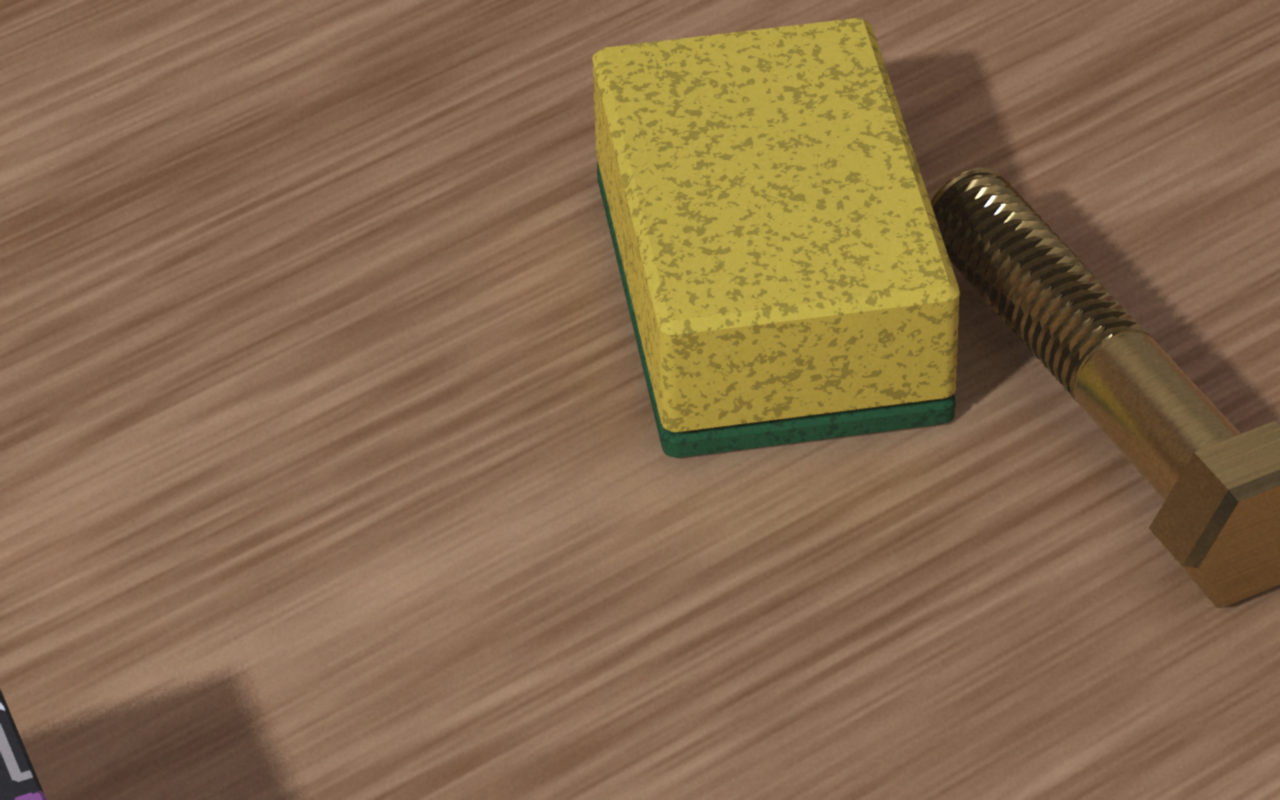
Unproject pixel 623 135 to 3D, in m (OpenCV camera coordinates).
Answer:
(-0.003, -0.054, 0.854)

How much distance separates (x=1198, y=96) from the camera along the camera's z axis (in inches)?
36.04

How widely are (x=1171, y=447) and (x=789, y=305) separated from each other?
0.08 metres

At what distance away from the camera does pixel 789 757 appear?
775 mm

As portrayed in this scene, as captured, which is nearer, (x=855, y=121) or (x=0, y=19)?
(x=855, y=121)

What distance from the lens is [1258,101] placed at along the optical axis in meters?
0.91

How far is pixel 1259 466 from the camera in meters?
0.78

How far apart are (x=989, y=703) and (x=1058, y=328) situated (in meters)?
0.09

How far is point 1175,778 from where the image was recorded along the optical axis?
0.77 metres

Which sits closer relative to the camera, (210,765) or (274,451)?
(210,765)

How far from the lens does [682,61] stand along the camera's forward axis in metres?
0.87

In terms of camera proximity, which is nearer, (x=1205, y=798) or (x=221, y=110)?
(x=1205, y=798)

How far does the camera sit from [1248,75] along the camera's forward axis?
920mm

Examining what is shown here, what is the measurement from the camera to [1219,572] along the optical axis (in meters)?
0.79

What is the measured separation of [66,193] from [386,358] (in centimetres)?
9.0

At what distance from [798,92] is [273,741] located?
0.18 m

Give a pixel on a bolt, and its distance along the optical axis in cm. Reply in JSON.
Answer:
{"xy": [1124, 388], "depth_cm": 81.2}

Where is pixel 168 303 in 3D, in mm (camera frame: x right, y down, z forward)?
(-98, -20, 873)
